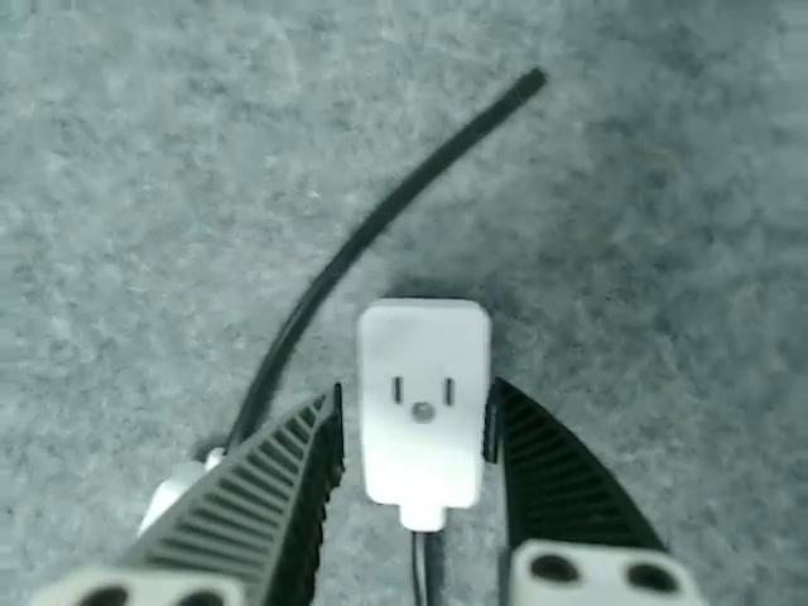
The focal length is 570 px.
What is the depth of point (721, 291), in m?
0.144
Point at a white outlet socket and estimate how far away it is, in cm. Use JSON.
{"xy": [422, 399], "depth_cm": 13.3}
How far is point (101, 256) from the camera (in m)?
0.157
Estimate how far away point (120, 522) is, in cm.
16.4
